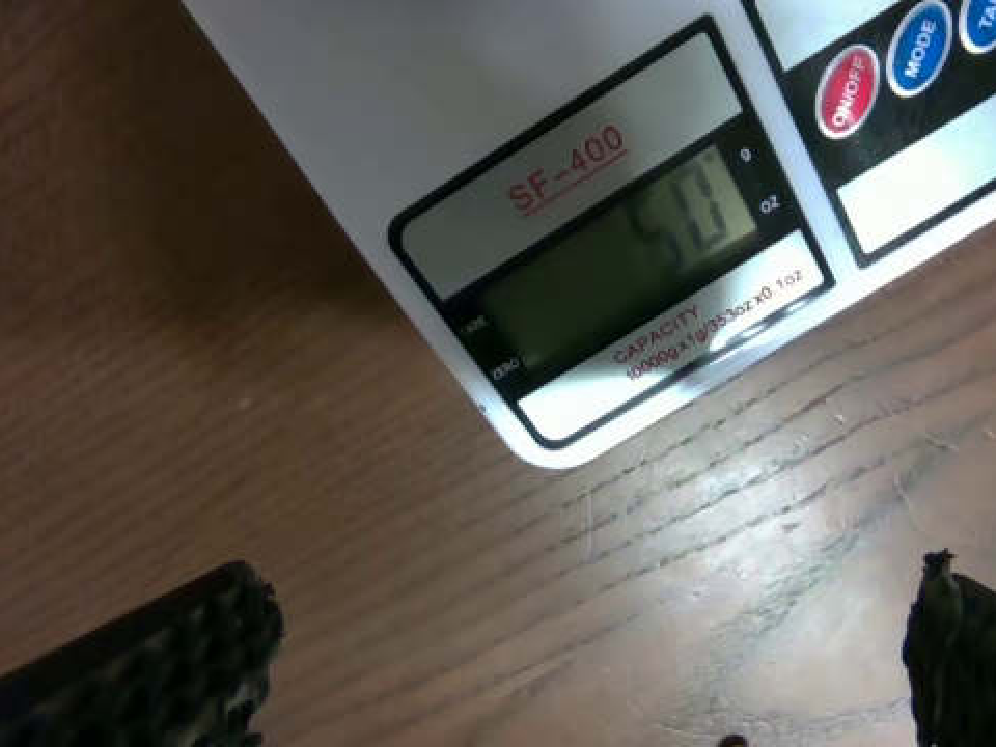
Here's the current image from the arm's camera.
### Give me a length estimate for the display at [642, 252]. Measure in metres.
0.051

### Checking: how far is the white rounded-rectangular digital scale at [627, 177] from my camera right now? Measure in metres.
0.123

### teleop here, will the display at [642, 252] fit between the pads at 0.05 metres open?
yep

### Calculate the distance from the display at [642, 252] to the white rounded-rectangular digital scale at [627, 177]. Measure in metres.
0.014

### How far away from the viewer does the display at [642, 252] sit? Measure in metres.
0.128

